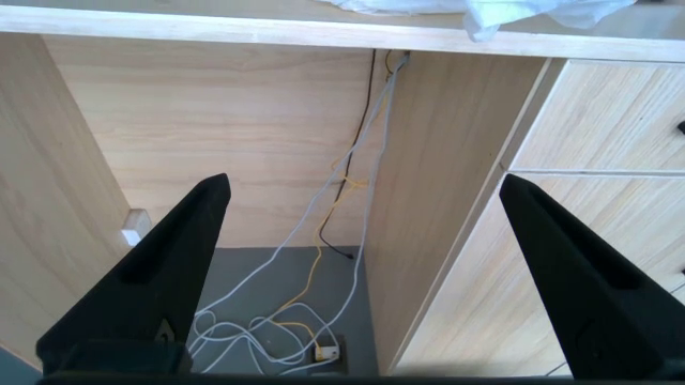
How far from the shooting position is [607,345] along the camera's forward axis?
78mm

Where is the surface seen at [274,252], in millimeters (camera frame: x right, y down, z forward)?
(-217, 162, 1166)

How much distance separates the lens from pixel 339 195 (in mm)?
1039

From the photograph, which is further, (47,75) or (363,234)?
(363,234)

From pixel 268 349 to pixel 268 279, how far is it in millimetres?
205

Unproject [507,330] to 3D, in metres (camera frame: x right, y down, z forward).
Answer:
(0.310, 0.236, 0.657)

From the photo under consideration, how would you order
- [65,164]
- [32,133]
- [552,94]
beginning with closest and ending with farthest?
[552,94], [32,133], [65,164]

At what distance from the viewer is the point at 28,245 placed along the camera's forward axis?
675mm

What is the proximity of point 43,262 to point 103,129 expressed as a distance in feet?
1.06

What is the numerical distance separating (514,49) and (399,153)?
46.4 centimetres

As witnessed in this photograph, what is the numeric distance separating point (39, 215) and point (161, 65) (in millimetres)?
382

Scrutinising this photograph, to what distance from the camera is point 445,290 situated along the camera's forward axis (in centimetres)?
54.9

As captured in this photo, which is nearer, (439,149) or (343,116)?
(439,149)

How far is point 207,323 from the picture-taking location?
3.359 feet

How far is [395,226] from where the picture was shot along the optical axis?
2.610 feet

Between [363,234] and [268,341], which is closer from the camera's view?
[268,341]

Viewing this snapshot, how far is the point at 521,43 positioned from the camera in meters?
0.29

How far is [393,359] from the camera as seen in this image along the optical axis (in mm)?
819

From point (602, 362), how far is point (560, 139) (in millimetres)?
333

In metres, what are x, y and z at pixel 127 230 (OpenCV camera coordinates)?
(-0.588, 0.073, 0.978)

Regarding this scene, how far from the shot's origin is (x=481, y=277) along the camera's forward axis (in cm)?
52.1

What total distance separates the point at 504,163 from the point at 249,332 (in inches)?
34.35

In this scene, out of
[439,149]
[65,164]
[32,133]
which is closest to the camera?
[439,149]
